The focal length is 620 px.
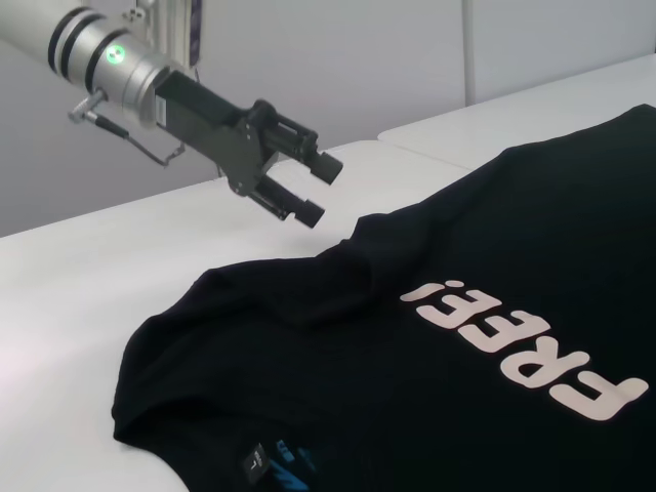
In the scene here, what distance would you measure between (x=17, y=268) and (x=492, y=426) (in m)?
0.496

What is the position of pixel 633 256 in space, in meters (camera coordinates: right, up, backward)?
(0.222, -0.006, -0.464)

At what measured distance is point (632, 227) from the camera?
50.9 cm

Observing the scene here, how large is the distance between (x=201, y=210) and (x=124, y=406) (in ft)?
1.140

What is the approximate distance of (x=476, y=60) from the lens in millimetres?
943

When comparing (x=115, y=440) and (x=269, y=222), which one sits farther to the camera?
(x=269, y=222)

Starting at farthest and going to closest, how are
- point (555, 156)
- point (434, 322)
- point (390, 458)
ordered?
point (555, 156) > point (434, 322) > point (390, 458)

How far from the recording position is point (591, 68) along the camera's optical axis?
1.046 m

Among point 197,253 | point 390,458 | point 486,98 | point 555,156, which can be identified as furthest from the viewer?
point 486,98

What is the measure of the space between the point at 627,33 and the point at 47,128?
0.911m

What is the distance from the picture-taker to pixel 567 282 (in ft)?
1.460

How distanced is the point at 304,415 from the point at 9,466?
0.168m

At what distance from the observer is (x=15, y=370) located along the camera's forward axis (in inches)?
17.44

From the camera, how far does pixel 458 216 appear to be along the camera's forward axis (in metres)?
0.574

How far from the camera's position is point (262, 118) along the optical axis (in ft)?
1.495

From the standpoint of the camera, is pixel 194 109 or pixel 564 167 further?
pixel 564 167

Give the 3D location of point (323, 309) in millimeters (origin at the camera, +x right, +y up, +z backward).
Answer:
(-8, -45, -454)

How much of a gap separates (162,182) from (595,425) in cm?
61.0

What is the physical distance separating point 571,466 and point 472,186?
0.382 meters

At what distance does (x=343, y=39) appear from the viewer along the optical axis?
0.838 meters

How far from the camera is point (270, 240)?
593 millimetres

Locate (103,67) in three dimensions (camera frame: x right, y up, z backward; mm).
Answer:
(-163, 128, -442)

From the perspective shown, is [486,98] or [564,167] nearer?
[564,167]
